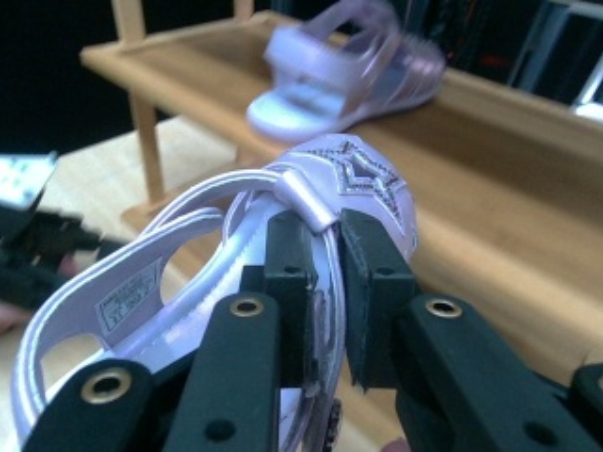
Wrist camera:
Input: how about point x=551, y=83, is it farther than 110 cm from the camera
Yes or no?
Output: Yes
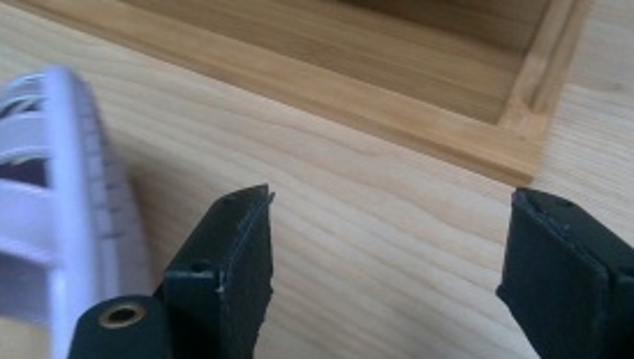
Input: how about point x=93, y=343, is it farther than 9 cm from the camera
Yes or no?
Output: No
